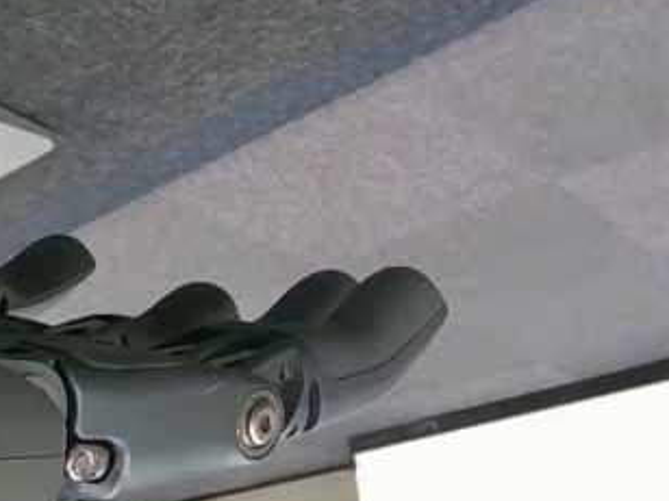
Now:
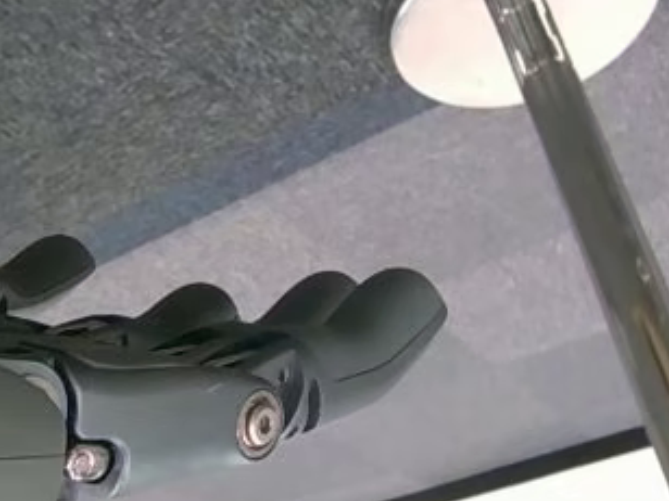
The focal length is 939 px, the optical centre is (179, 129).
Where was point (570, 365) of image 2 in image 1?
out of view
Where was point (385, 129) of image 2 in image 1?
out of view
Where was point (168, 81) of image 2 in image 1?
out of view
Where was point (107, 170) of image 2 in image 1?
[246, 46]
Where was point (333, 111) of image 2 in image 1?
out of view
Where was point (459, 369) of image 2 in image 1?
[616, 258]
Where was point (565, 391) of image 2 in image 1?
out of view
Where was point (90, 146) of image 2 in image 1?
[228, 20]
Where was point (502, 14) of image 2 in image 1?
out of view
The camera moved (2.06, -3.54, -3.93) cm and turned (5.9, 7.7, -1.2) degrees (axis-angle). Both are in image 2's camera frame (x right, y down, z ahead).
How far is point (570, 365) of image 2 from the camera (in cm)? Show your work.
Same point in image 1: out of view, so can't triangulate
Depth ≈ 187.0 cm
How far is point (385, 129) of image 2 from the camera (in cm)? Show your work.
Same point in image 1: out of view, so can't triangulate
Depth ≈ 119.2 cm
